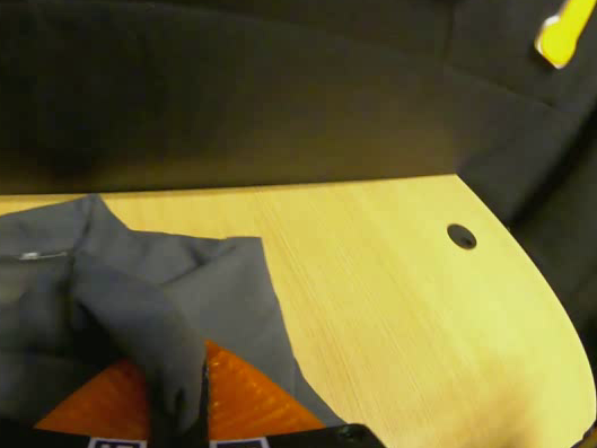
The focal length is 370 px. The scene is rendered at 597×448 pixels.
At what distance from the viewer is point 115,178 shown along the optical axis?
1.019ft

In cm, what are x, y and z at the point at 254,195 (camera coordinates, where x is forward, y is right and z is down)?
(41.8, -5.1, -3.7)

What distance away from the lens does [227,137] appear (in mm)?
300

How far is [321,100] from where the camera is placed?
0.948 ft

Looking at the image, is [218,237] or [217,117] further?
[218,237]

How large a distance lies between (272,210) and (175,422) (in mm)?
338

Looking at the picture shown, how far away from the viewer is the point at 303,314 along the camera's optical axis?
1.079 ft

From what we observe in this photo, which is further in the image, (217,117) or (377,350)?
(377,350)

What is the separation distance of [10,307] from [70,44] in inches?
9.21

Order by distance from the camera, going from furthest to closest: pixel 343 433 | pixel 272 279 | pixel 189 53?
pixel 272 279, pixel 189 53, pixel 343 433

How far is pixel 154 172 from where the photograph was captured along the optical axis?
32.0 centimetres

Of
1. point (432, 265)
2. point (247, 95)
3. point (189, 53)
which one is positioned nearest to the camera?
point (189, 53)

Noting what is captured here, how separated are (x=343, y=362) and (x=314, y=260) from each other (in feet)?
0.42

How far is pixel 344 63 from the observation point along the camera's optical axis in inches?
9.93

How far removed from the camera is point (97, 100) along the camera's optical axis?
20.5 centimetres

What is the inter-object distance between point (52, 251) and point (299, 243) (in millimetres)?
252

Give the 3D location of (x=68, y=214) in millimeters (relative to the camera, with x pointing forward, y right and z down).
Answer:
(299, -221, -6)

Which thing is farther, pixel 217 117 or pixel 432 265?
pixel 432 265

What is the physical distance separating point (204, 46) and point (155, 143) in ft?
0.38

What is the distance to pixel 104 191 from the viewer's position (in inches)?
12.97

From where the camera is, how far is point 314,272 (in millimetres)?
370

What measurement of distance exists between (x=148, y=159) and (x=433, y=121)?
31.7 cm

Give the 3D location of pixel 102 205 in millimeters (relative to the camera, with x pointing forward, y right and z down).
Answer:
(318, -193, -18)
